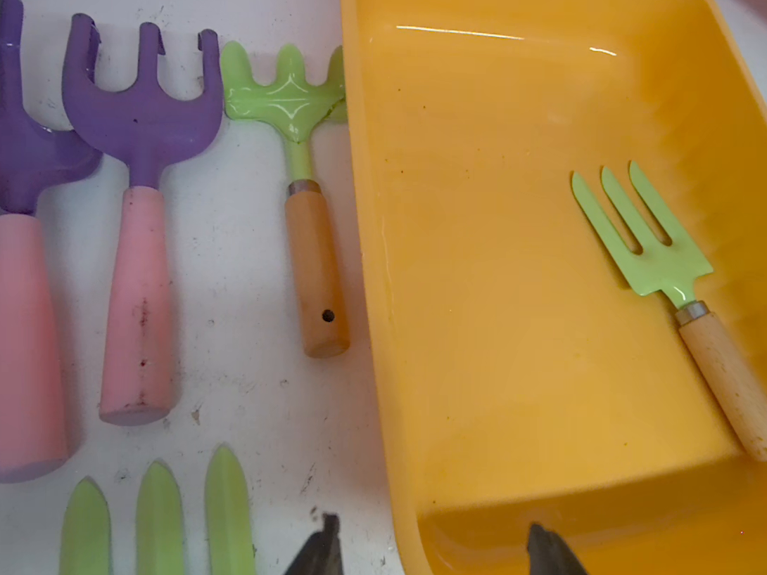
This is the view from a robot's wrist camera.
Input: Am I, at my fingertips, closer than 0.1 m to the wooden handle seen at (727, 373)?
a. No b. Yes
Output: a
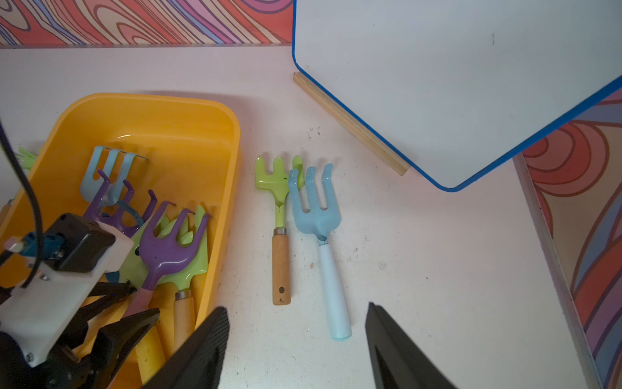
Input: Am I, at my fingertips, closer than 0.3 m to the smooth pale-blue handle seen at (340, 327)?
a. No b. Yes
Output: b
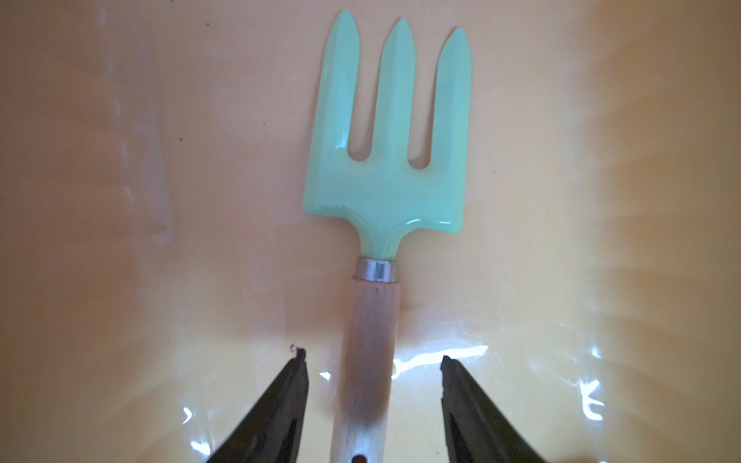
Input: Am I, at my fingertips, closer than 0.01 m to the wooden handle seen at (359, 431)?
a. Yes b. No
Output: b
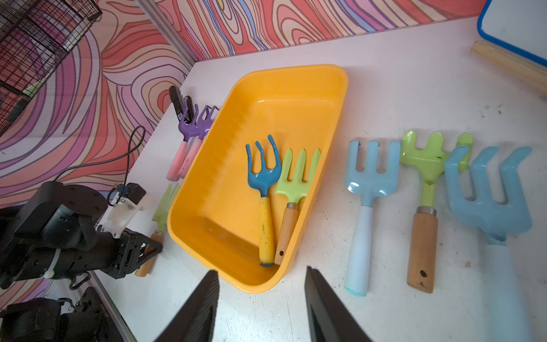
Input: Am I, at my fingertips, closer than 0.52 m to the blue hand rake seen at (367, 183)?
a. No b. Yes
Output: b
